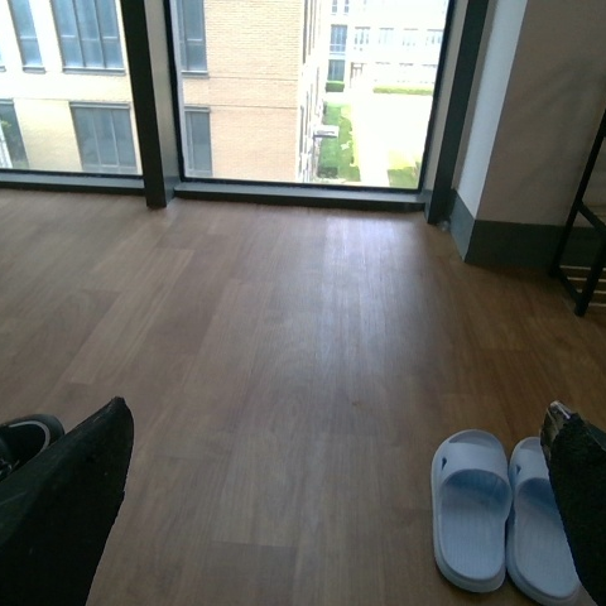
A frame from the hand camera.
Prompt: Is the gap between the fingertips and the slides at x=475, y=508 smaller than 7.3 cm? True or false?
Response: true

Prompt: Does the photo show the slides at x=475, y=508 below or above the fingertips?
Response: below

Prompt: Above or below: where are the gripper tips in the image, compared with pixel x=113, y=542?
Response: above

